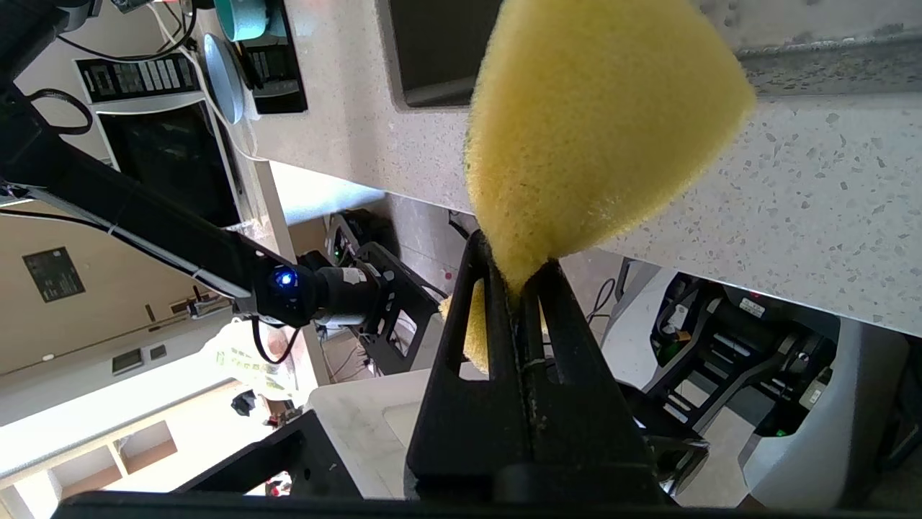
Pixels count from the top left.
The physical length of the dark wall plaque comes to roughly 0.3 metres.
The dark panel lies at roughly 1.1 metres from the camera.
